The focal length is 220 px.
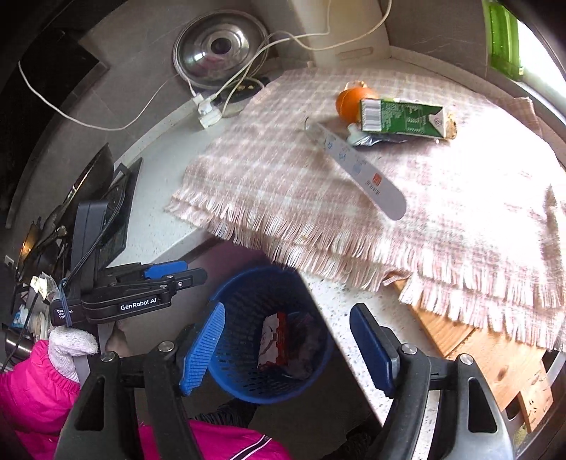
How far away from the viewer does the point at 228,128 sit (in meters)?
0.393

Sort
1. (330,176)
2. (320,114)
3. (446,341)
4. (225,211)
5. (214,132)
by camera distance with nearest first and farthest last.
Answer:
1. (446,341)
2. (330,176)
3. (225,211)
4. (320,114)
5. (214,132)

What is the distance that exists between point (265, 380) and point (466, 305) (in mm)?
433

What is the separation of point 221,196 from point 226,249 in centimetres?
11.9

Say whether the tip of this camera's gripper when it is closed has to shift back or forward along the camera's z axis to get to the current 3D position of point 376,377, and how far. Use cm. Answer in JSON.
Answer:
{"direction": "back", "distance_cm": 6.0}

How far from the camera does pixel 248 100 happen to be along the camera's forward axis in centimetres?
47.4

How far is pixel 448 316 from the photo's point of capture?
0.130 meters

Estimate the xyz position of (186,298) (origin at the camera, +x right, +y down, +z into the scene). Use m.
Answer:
(-0.213, 0.114, 0.428)

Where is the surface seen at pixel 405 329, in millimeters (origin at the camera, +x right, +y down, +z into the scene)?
(100, 70, 153)

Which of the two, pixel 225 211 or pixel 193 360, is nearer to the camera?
pixel 193 360

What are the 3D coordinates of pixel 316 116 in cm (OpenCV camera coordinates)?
(5.3, -21.9, 32.1)

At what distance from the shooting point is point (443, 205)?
16.6cm

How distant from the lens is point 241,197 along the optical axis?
0.280 meters

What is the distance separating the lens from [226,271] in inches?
16.89

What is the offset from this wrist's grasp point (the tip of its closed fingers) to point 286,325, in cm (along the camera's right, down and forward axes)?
(0.2, 15.2, 36.1)

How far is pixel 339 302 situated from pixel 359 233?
2.56 inches

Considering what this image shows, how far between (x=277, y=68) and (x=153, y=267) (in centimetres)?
69.6

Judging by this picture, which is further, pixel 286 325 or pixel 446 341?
pixel 286 325

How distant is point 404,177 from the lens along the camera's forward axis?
197mm

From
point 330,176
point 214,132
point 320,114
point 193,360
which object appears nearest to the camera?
point 193,360

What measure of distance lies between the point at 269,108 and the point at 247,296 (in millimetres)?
403

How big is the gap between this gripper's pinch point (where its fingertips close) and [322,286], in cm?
7.5

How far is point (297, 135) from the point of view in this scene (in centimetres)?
30.6

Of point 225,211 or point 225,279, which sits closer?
point 225,211

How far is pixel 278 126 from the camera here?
33.6 centimetres

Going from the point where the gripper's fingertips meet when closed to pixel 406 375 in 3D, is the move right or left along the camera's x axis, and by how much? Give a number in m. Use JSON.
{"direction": "right", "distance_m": 0.040}

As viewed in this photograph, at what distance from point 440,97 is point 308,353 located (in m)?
0.640
